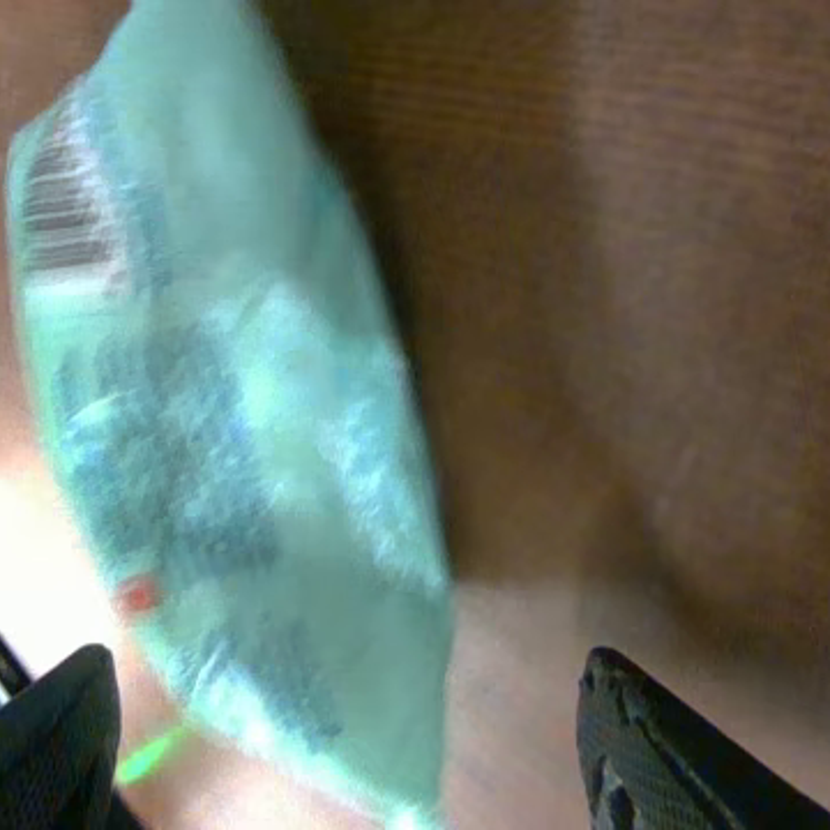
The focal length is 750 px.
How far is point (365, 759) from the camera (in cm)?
9.8
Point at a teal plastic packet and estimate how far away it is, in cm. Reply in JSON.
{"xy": [234, 436], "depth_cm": 9.3}
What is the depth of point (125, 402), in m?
0.092
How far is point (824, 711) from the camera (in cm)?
8.3
